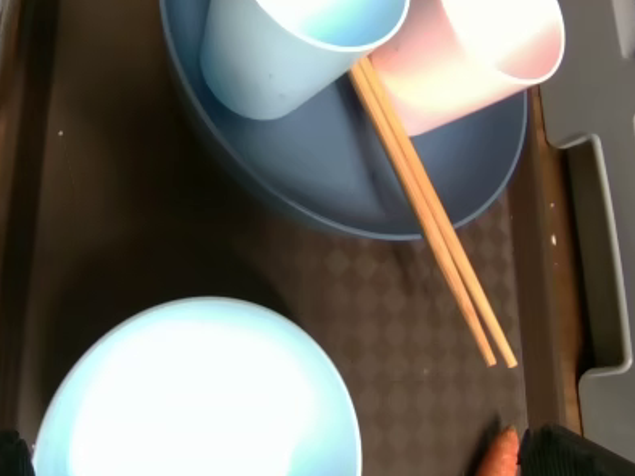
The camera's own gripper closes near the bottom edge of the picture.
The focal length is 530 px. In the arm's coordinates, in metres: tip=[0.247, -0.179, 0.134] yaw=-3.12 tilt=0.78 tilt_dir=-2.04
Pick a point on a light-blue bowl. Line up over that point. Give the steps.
Light-blue bowl: at (199, 455)
Spot straight below the gripper: (132, 417)
Error right in the image: about 0.029 m
Error up in the image: about -0.016 m
Image right, in the arm's axes = (cos(yaw), sin(yaw)) = (cos(-3.12), sin(-3.12)) = (-1.000, -0.022)
Image up, in the arm's axes = (-sin(yaw), cos(yaw)) = (0.022, -1.000)
Move = error right * image right + error up * image up = 0.029 * (-1.000, -0.022) + (-0.016) * (0.022, -1.000) = (-0.029, 0.015) m
New position = tip + move = (0.247, -0.179) + (-0.029, 0.015) = (0.218, -0.164) m
Length of the move = sqrt((-0.029)^2 + 0.015^2) = 0.033 m
Lined up before moving (within 0.02 m)? 0.033 >= 0.02, so no
